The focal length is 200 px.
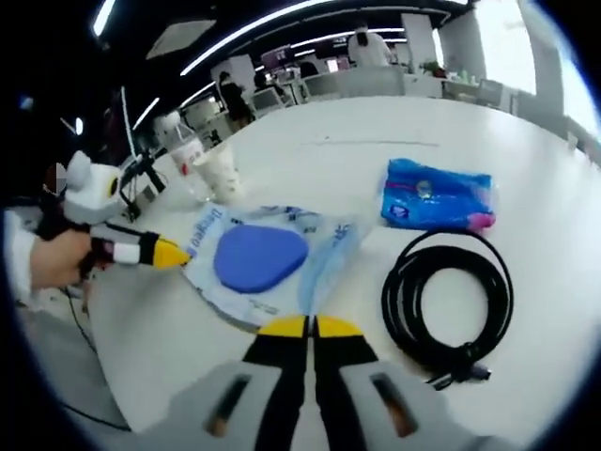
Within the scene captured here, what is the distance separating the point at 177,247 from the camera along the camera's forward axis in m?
0.193

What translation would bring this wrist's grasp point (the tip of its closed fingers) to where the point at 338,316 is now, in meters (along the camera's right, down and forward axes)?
(0.011, 0.010, 0.007)

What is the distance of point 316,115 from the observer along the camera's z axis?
23.71 inches

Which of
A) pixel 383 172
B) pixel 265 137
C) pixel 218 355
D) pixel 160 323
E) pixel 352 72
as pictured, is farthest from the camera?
pixel 352 72

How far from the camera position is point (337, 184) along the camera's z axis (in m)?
0.256

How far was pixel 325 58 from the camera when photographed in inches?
89.66

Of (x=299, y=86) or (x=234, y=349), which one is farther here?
(x=299, y=86)

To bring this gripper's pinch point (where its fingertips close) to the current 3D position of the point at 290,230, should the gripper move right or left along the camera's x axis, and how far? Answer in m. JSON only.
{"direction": "left", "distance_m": 0.028}

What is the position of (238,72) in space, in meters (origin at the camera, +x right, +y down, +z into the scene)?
(-2.003, -4.460, 4.083)

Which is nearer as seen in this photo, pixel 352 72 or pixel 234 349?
pixel 234 349

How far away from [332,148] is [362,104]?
1.419 ft

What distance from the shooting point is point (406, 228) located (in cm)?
17.6

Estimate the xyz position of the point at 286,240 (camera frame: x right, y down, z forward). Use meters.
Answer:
(-0.019, 0.011, 0.173)

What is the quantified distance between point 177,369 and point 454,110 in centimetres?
87.8

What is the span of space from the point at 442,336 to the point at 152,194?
2203 millimetres

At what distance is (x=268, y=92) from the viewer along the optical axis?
7.211ft

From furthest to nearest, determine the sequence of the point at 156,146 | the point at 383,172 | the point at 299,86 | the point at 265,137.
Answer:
the point at 156,146 → the point at 299,86 → the point at 265,137 → the point at 383,172

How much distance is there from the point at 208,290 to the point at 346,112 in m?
0.616

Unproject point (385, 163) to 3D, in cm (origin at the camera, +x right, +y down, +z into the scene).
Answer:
(11.6, -9.8, 27.0)

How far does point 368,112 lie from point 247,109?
3112 mm

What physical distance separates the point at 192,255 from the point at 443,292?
0.864 ft

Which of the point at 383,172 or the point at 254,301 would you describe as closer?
the point at 254,301

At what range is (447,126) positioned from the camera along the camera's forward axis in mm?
340

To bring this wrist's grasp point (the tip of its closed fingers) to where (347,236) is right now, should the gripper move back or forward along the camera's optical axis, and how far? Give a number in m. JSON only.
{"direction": "forward", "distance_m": 0.019}

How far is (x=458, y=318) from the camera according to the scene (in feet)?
0.335

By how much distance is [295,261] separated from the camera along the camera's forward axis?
15.4cm

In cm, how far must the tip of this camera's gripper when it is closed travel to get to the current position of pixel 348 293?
2.7
